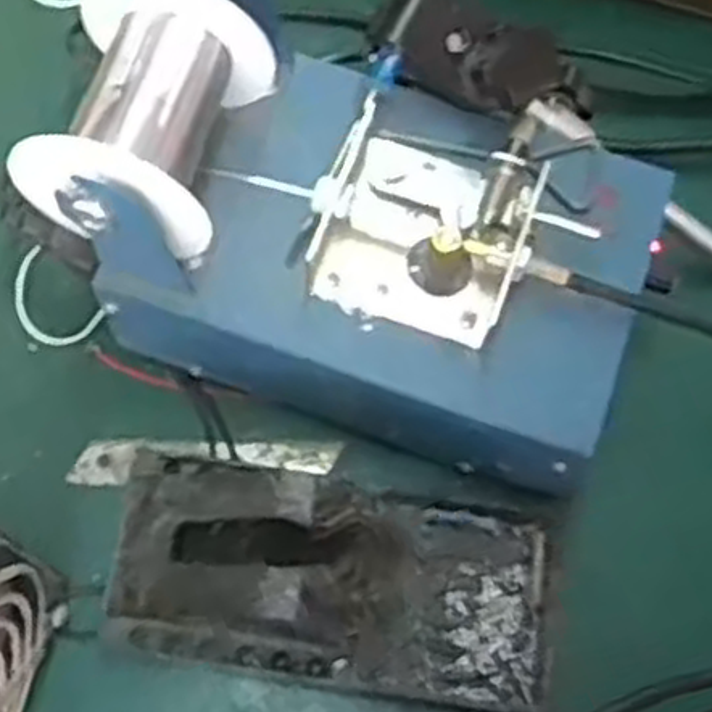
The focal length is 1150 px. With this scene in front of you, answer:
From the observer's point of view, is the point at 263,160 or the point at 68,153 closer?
the point at 68,153

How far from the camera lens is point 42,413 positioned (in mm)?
444

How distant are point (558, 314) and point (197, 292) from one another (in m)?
0.122

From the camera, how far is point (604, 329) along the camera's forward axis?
389mm

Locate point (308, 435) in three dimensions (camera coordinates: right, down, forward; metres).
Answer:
(-0.019, 0.031, 0.445)

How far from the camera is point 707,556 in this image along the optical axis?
443 millimetres

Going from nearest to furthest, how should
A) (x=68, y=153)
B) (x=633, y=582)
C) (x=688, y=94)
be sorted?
(x=68, y=153), (x=633, y=582), (x=688, y=94)

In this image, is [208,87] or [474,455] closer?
[208,87]

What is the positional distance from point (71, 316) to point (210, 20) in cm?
14.5

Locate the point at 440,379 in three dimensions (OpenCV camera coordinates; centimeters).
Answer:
(2.8, 0.8, 38.4)

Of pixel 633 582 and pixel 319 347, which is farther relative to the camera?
pixel 633 582

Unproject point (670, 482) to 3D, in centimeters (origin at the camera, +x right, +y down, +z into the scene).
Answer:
(11.8, 4.7, 44.0)

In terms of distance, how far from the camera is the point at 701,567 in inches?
17.47

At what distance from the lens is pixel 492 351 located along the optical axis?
1.263 feet

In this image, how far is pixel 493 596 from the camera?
42.4 centimetres

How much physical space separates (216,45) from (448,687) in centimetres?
23.6

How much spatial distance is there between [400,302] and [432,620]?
0.119 meters

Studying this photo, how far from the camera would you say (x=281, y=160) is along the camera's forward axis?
420mm

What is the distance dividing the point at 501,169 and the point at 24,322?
199 mm

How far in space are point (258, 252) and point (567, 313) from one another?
0.107 metres

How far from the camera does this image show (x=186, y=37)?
1.189ft

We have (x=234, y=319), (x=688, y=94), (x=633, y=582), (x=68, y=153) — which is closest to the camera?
(x=68, y=153)

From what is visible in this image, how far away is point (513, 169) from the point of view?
1.290ft
